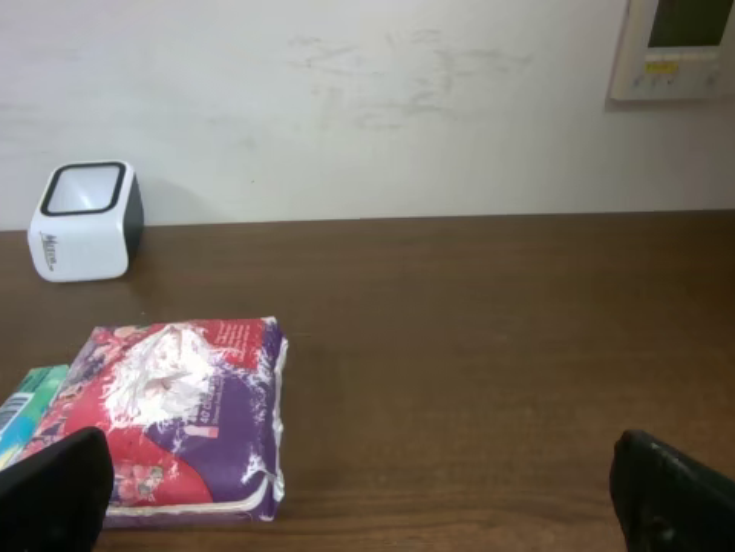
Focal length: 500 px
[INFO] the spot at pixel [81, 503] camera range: 85 millimeters.
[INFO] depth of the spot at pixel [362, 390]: 358 millimeters.
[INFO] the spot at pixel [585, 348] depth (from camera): 401 millimeters.
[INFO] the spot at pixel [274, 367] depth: 312 millimeters.
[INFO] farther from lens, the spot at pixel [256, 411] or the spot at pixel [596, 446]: The spot at pixel [596, 446].
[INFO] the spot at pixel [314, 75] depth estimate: 543 millimeters.
